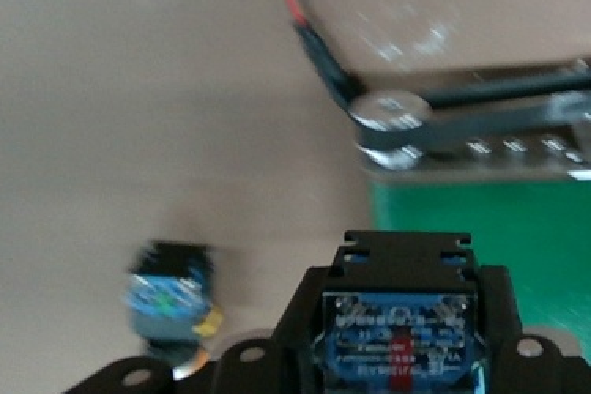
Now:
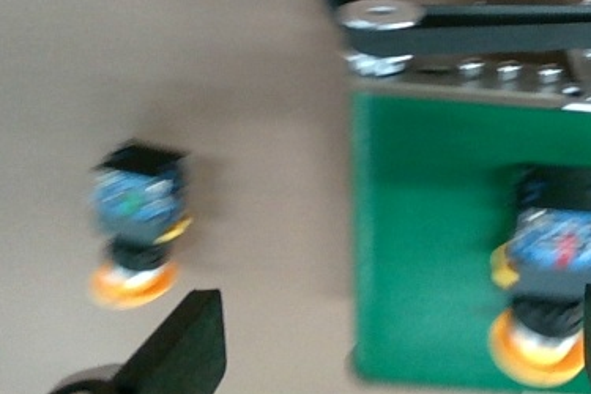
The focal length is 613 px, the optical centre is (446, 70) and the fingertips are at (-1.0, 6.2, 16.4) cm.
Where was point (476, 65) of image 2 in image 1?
[484, 143]
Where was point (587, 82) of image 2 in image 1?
[590, 147]
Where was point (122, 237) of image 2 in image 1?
[157, 337]
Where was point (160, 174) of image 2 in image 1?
[189, 275]
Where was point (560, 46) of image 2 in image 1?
[558, 117]
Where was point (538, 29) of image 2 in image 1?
[535, 104]
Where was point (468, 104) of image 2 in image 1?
[483, 186]
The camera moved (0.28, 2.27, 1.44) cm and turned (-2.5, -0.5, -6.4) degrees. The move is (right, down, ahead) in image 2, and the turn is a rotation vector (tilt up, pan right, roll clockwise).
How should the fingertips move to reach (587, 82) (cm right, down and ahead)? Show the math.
Match in image 1: (590, 147)
Lens distortion: small
With the camera's turn undone = (590, 147) rotated by (2.5, 0.5, 6.4) degrees = (587, 136)
Shift in y = 136 - 82 = 54 px
Pixels from centre = 136 - 70 = 66 px
Depth = (focal length × move down - pixels from centre × move ahead) / shift = (613 × 2.27 - 66 × 1.44) / 54 = (1391.51 - 95.04) / 54 = 1296.47 / 54 = 24.0 cm
Right of the camera = (x - centre x) × depth / focal length = (587 - 446) × 24.0 / 613 = 5.5 cm
Down from the camera = (y - centre y) × depth / focal length = (82 - 70) × 24.0 / 613 = 0.5 cm
Offset = (right, down, depth) - fingertips = (5.5, 0.5, 24.0) - (-1.0, 6.2, 16.4) = (6.5, -5.7, 7.6) cm
Between the fingers? no
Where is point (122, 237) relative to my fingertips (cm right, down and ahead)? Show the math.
Match in image 1: (157, 337)
Lens distortion: small
With the camera's turn undone = (157, 337) rotated by (2.5, 0.5, 6.4) degrees = (142, 272)
Shift in y = 272 - 237 = 35 px
Pixels from centre = 272 - 70 = 202 px
Depth = (focal length × move down - pixels from centre × move ahead) / shift = (613 × 2.27 - 202 × 1.44) / 35 = (1391.51 - 290.88) / 35 = 1100.63 / 35 = 31.4 cm
Right of the camera ≈ -16.8 cm
Down from the camera ≈ 8.7 cm
Offset = (right, down, depth) - fingertips = (-16.8, 8.7, 31.4) - (-1.0, 6.2, 16.4) = (-15.8, 2.5, 15.0) cm
Between the fingers? no
